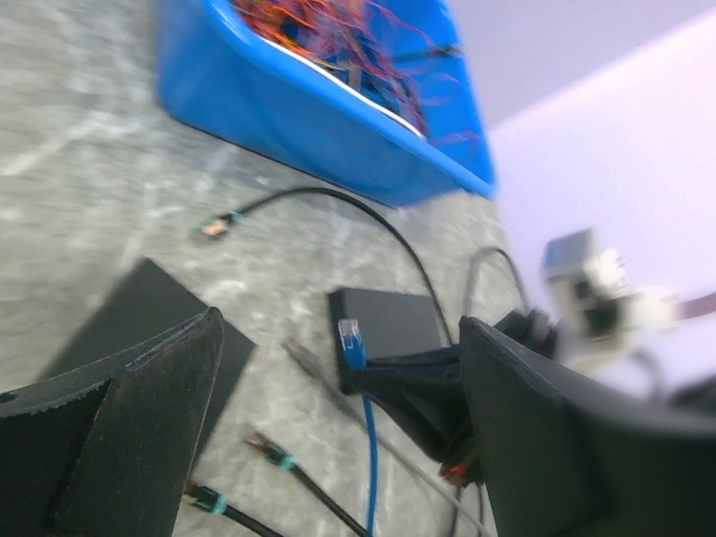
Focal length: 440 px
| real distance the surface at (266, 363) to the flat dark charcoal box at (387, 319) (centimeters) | 14.3 |
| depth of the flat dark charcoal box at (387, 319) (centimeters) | 44.7 |
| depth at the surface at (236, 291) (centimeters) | 35.1 |
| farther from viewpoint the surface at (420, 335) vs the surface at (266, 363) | surface at (420, 335) |
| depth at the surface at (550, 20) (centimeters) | 67.4 |
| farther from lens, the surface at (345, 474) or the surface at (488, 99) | surface at (488, 99) |
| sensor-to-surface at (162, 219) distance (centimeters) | 32.1 |
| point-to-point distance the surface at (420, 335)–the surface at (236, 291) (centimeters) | 21.9 |
